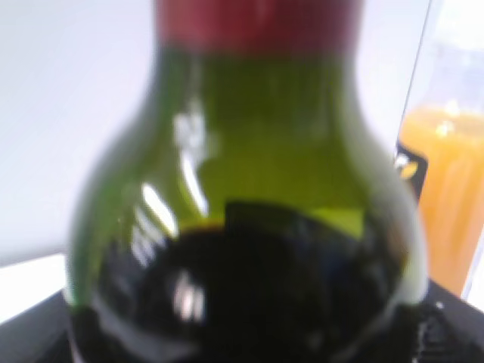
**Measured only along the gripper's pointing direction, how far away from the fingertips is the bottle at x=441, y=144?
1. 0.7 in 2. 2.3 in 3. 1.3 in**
2

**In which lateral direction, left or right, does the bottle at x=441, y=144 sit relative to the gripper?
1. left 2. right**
2

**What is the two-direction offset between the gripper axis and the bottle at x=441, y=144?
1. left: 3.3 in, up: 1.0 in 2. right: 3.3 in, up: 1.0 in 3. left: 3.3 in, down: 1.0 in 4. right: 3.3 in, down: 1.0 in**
2

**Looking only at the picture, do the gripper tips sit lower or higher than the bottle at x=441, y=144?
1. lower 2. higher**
1

